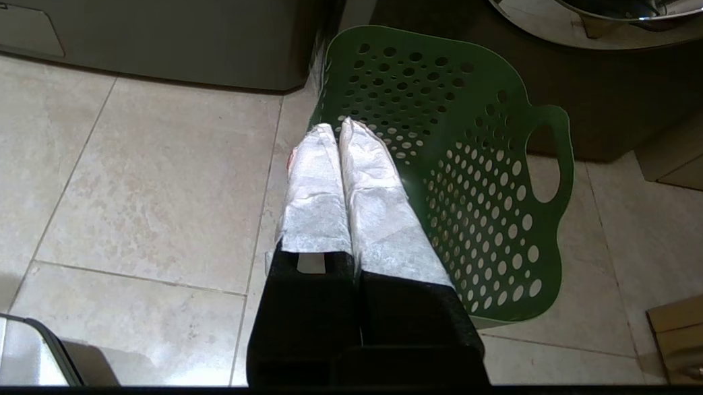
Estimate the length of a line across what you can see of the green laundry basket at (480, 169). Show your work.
Real size ≈ 38.0 cm
Endpoints: (361, 26), (561, 267)
Apparent size = √((561 - 361)² + (267 - 26)²) = 313 px
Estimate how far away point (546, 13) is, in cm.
60.4
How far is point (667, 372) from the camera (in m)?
0.71
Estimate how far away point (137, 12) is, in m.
0.72
